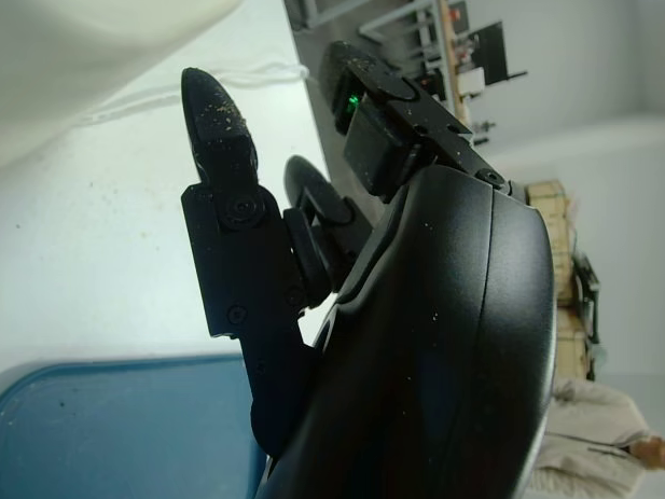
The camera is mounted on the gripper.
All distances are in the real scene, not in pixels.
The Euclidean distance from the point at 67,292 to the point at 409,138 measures 0.23 metres.
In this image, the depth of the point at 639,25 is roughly 2.56 metres.
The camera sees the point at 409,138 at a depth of 0.09 metres.
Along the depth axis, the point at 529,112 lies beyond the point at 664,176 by 0.44 metres.
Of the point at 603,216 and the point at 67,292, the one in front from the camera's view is the point at 67,292.
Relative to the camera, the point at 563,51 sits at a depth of 2.82 metres.
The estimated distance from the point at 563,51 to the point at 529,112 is 0.56 metres.
